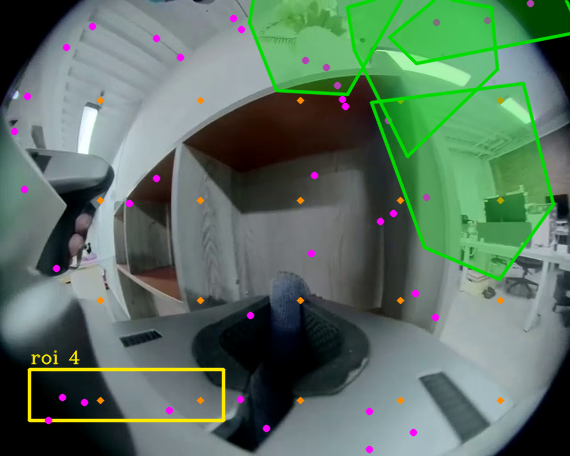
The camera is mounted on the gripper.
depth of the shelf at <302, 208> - 21.7 centimeters
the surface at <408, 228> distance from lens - 11.3 centimeters
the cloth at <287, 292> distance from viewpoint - 9.3 centimeters
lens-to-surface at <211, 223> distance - 17.4 centimeters
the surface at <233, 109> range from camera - 10.0 centimeters
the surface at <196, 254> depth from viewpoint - 14.7 centimeters
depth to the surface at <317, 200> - 21.0 centimeters
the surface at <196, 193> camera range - 15.2 centimeters
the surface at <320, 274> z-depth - 21.4 centimeters
